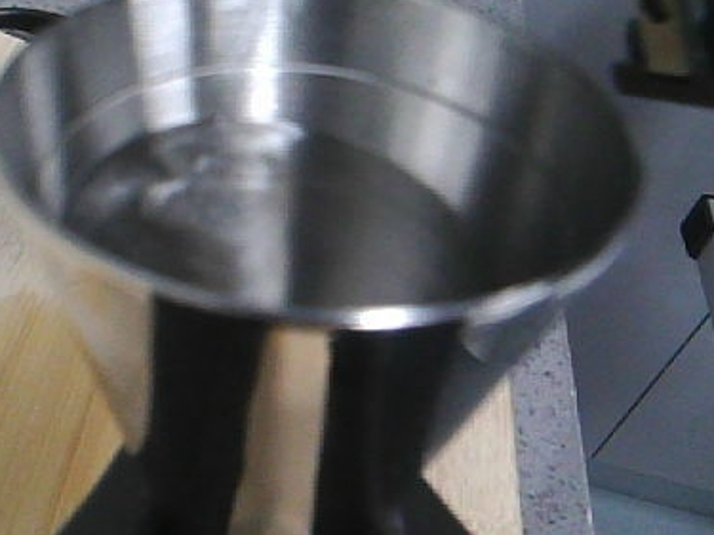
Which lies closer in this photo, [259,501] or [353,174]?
[259,501]

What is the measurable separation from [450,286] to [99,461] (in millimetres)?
119

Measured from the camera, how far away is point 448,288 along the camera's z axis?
10.3 centimetres

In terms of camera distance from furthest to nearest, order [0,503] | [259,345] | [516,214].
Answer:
[0,503]
[516,214]
[259,345]

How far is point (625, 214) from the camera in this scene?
0.082m

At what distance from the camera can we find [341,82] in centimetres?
10.5

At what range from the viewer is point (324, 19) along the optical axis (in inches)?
4.03

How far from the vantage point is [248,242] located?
0.338 ft

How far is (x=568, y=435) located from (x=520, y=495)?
2.9cm

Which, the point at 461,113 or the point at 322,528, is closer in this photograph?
the point at 322,528

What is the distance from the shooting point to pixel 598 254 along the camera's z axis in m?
0.077

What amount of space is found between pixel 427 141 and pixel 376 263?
0.58 inches

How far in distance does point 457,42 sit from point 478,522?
139mm

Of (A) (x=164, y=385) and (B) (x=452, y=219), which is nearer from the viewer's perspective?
(A) (x=164, y=385)

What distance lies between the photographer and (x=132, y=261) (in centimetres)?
9.3

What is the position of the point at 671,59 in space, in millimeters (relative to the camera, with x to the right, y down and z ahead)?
(41, -27, 127)

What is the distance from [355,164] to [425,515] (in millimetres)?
41

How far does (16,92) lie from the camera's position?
83 millimetres

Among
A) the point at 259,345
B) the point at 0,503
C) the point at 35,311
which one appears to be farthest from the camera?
the point at 35,311

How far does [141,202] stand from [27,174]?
0.017m

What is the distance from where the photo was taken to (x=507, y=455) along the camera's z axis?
23.1 centimetres

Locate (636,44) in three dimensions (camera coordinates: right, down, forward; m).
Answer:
(0.038, -0.030, 0.131)

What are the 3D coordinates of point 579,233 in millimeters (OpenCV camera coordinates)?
(21, -3, 92)
